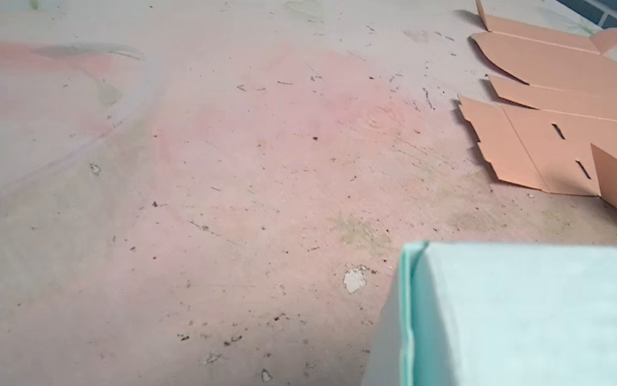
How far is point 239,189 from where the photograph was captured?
0.778 ft

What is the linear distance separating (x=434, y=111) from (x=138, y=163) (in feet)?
0.67

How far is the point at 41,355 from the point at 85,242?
0.05 metres

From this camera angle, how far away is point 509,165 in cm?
28.0

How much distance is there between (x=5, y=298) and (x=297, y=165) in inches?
5.64

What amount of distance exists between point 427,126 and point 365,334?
17.7cm

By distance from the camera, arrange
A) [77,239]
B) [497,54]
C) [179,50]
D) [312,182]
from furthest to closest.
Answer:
[497,54] > [179,50] > [312,182] > [77,239]

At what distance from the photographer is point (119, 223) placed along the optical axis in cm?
21.3

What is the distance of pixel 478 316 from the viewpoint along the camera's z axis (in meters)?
0.06

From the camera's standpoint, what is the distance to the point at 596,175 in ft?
0.94

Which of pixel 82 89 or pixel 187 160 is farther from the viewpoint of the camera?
pixel 82 89

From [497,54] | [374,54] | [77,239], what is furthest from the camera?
[497,54]

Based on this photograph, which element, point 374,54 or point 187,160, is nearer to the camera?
point 187,160

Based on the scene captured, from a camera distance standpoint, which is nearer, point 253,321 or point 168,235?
point 253,321

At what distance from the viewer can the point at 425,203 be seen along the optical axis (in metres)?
0.24

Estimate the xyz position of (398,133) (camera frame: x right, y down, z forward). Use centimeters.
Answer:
(6.3, -3.7, 29.5)

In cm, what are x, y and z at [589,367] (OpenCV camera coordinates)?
(4.1, 2.3, 5.2)

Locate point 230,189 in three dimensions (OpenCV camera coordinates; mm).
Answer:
(-39, 0, 237)

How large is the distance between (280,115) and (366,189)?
0.260 ft

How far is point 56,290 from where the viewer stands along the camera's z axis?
0.605 ft

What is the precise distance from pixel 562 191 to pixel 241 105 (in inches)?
8.76

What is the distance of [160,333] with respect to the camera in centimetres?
17.2

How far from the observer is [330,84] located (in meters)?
0.33
